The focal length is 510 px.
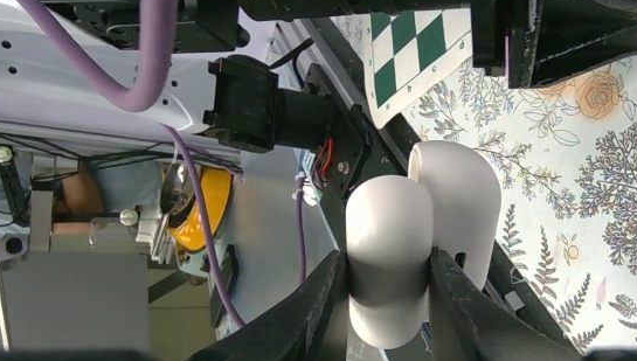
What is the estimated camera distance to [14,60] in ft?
1.353

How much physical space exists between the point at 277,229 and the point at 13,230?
47.7 cm

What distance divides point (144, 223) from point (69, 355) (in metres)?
1.187

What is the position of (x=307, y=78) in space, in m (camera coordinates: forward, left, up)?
(0.654, 0.011, 0.129)

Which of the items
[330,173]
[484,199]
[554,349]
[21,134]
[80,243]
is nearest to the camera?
[554,349]

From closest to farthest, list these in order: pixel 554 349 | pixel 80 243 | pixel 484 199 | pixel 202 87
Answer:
pixel 554 349
pixel 484 199
pixel 202 87
pixel 80 243

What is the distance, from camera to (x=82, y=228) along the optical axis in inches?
42.50

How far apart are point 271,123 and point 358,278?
40.8 cm

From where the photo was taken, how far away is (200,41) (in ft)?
0.822

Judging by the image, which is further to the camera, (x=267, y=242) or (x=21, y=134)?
(x=21, y=134)

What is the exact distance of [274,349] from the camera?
0.245ft

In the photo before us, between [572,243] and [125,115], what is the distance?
724 millimetres

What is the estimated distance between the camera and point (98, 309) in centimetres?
240.2

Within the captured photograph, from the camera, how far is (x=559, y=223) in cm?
28.3

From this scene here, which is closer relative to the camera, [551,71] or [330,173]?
[551,71]

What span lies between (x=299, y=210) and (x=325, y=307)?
1.765ft

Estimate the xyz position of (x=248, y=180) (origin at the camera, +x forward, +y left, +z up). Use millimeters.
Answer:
(875, 114, -1)

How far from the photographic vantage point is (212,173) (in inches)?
37.55

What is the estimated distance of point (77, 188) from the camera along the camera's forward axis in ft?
3.255

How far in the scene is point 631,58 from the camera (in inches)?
9.85

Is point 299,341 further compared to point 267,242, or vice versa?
point 267,242

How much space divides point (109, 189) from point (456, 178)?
1016 millimetres

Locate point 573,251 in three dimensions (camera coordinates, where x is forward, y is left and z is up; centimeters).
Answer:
(27.1, -14.6, -4.1)
